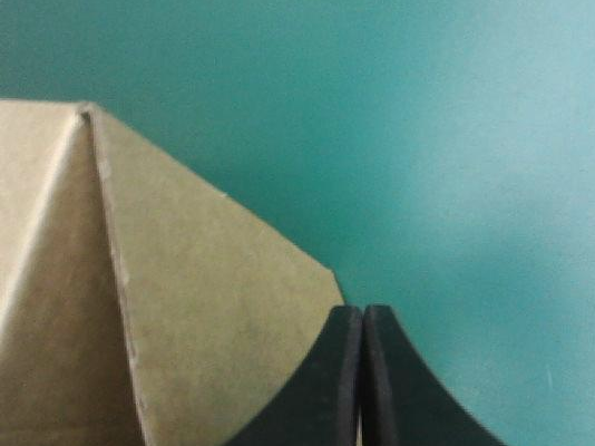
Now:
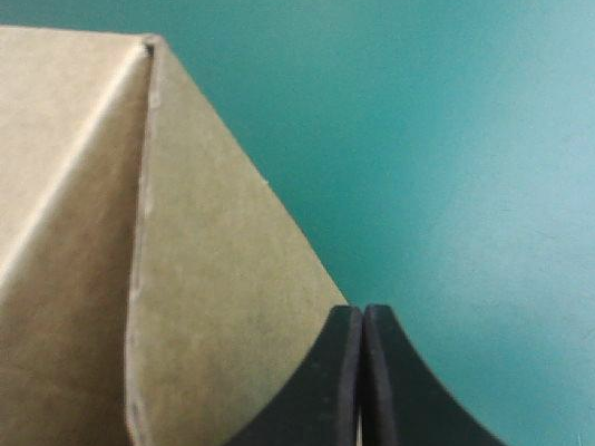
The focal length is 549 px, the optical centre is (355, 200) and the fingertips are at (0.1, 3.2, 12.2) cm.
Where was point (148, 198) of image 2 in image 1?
[123, 269]
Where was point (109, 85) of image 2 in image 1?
[53, 159]
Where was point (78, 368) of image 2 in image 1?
[73, 411]
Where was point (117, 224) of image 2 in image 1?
[85, 281]
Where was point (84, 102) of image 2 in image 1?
[32, 179]
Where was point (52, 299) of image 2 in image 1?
[37, 364]
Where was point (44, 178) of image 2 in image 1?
[8, 262]
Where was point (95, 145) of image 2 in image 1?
[50, 221]
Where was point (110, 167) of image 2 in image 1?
[69, 235]
